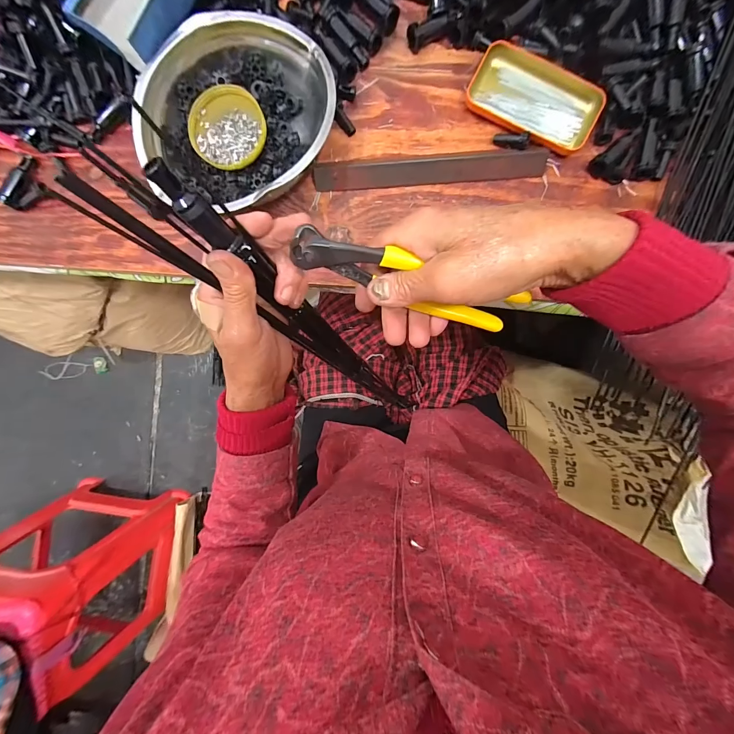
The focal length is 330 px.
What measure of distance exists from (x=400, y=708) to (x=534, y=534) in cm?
12.3

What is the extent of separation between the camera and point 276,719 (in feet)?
0.517

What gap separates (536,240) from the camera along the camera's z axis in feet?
0.559

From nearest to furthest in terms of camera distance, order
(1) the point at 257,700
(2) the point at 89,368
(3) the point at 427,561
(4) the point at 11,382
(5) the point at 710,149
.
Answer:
(1) the point at 257,700 < (3) the point at 427,561 < (5) the point at 710,149 < (2) the point at 89,368 < (4) the point at 11,382

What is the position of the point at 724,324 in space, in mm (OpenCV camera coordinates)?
(191, -23, 181)

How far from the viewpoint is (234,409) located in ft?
0.915

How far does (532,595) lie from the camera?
186 millimetres

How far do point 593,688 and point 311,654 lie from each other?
0.130m

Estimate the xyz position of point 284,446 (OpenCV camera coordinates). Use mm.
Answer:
(-82, 78, 330)

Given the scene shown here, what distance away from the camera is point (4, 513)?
1212 mm

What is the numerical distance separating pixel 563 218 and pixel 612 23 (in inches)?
15.70

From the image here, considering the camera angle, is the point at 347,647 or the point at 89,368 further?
the point at 89,368

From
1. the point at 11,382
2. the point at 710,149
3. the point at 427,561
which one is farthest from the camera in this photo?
the point at 11,382

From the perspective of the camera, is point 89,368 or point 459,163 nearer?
point 459,163

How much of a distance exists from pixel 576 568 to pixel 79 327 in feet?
3.380

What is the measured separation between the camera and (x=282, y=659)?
176 millimetres

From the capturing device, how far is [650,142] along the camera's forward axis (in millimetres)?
381

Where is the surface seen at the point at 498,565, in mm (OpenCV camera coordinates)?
(79, 120, 207)

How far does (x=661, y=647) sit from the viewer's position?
0.147 metres

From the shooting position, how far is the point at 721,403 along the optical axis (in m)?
0.212

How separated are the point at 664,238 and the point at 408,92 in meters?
0.363

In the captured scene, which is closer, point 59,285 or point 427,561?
point 427,561

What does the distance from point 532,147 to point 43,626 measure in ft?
4.031
